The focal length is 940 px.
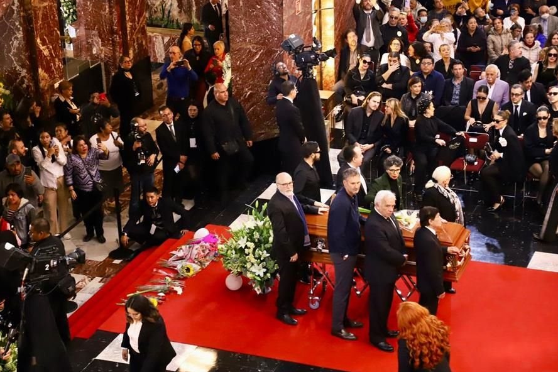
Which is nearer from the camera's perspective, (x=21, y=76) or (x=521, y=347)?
(x=521, y=347)

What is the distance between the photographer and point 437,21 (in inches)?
536

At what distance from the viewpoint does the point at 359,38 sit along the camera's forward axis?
1399cm

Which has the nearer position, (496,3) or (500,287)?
(500,287)

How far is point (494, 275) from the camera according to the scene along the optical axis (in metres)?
8.81

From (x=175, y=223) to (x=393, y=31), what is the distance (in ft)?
17.9

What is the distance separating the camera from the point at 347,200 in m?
7.49

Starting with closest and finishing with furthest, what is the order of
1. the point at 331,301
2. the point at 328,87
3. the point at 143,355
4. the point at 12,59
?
1. the point at 143,355
2. the point at 331,301
3. the point at 12,59
4. the point at 328,87

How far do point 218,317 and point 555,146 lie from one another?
12.4ft

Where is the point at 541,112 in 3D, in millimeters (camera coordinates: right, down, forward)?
(2786, -776, 9954)

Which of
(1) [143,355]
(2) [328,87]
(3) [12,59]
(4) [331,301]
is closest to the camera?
(1) [143,355]

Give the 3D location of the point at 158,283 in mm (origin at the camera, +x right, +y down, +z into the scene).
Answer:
(-1127, 909, 8794)

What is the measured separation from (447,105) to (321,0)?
323 centimetres

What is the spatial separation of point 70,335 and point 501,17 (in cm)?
970

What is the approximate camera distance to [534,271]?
8.88m

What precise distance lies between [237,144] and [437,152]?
7.46 ft

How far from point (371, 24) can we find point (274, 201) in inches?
264

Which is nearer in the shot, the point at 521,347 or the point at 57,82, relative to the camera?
the point at 521,347

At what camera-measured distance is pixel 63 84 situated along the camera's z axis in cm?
1057

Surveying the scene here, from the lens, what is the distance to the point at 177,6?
52.4 ft

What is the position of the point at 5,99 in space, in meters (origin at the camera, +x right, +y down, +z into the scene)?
(-3.12, -0.99, 10.73)

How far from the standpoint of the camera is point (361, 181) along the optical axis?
8.65 meters

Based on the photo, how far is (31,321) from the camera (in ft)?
22.7
